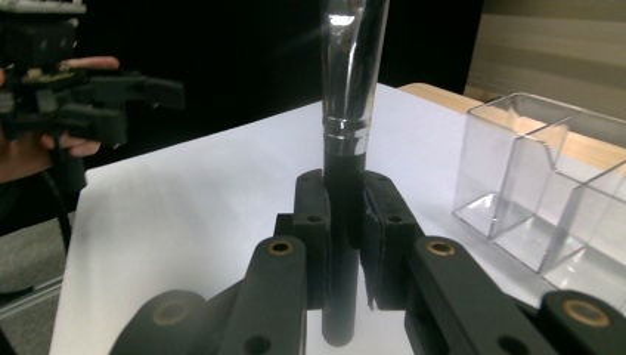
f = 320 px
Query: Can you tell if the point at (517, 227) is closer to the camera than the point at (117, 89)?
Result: Yes.
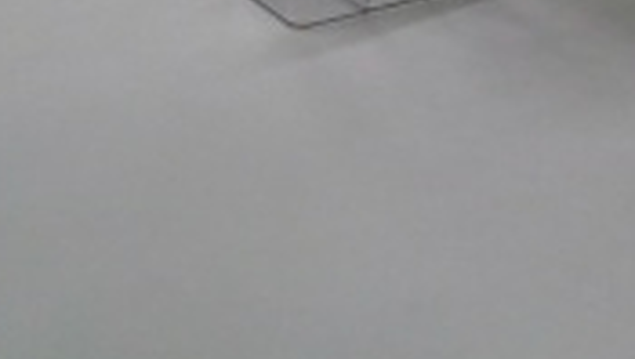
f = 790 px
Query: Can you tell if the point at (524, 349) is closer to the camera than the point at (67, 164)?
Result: Yes.
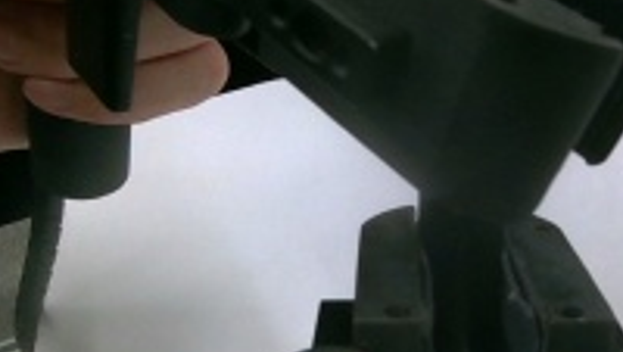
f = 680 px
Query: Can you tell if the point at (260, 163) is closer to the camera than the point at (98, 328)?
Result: No.
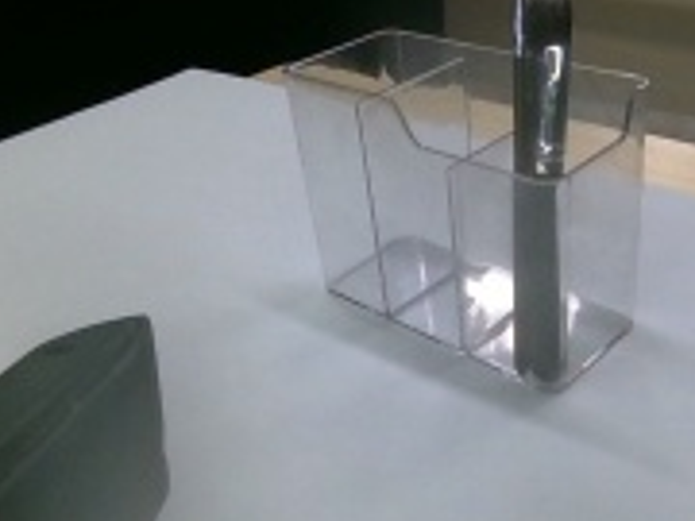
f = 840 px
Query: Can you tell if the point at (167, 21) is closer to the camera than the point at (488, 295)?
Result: No.
